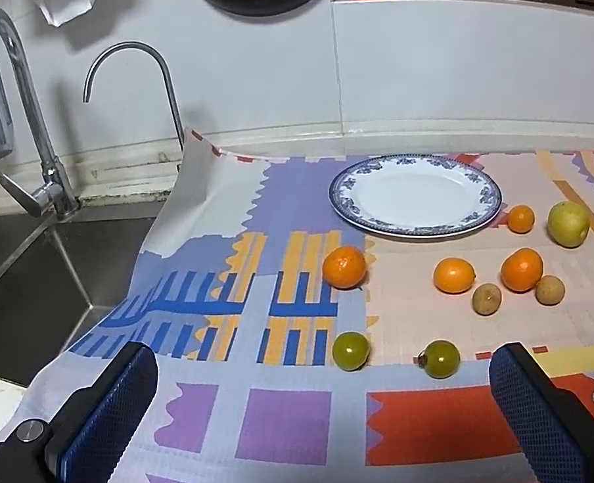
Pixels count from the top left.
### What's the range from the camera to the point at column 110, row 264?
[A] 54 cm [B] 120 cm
[A] 54 cm

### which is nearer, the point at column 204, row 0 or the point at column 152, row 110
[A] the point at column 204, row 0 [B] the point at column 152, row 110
[A] the point at column 204, row 0

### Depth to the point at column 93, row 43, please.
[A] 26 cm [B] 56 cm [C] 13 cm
[B] 56 cm

